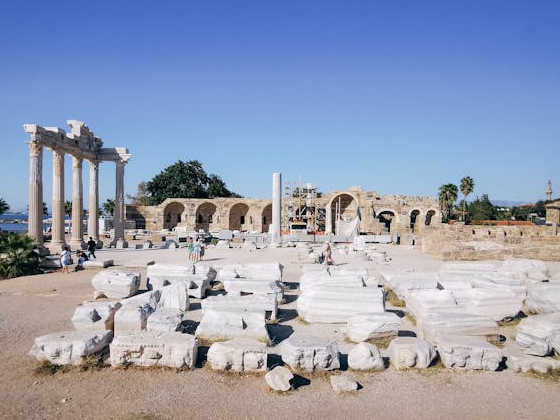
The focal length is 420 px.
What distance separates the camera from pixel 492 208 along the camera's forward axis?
192ft

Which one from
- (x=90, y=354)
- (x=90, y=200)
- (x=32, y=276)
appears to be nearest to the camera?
(x=90, y=354)

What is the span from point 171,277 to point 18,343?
402cm

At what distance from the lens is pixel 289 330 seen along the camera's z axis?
7.99 m

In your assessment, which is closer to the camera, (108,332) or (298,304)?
(108,332)

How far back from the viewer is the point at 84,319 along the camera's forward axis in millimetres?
7134

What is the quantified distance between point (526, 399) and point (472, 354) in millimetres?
872

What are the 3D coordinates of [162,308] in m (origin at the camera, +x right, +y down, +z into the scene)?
(-2.14, 1.79, 7.65)

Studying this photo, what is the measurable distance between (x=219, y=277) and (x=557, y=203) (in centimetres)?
2903

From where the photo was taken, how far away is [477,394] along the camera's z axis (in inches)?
210

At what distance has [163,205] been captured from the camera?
132 ft

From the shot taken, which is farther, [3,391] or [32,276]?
[32,276]

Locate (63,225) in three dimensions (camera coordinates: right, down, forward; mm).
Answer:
(-10239, 737, 19653)

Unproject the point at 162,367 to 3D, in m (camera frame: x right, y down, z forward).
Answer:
(-1.66, 2.22, 5.95)

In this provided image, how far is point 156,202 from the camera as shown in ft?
168

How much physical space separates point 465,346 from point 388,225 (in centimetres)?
3574

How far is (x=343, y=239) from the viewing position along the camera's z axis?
92.2 feet

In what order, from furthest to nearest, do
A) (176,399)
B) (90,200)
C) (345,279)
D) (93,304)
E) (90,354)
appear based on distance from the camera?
(90,200), (345,279), (93,304), (90,354), (176,399)

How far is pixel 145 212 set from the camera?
40380 mm

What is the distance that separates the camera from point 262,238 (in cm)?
2734

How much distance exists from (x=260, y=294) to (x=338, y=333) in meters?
2.03

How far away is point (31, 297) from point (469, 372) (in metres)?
9.95

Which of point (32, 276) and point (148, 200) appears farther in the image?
point (148, 200)
